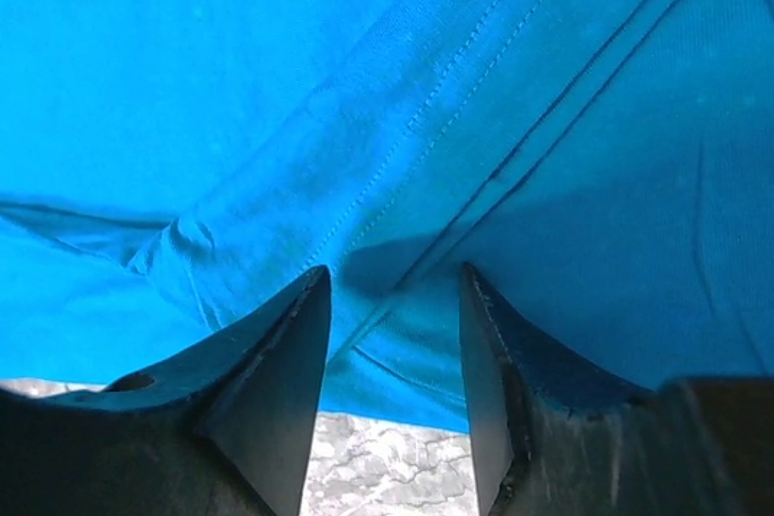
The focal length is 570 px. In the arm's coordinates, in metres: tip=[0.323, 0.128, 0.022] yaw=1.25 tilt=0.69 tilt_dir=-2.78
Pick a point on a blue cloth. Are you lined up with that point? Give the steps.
Blue cloth: pixel (572, 81)
Where the gripper would land if it went straight down: (408, 270)
Error right in the picture ≈ 0.040 m
Error up in the picture ≈ 0.053 m
Picture right, in the arm's axes = (cos(yaw), sin(yaw)) = (cos(1.25), sin(1.25)) = (0.315, 0.949)
Picture up, in the arm's axes = (-sin(yaw), cos(yaw)) = (-0.949, 0.315)
Move = error right * picture right + error up * picture up = 0.040 * (0.315, 0.949) + 0.053 * (-0.949, 0.315) = (-0.038, 0.055) m
Goal = tip + move = (0.323, 0.128) + (-0.038, 0.055) = (0.285, 0.183) m
Length of the move = sqrt((-0.038)^2 + 0.055^2) = 0.067 m
Lined up (within 0.02 m)? 0.067 >= 0.02, so no
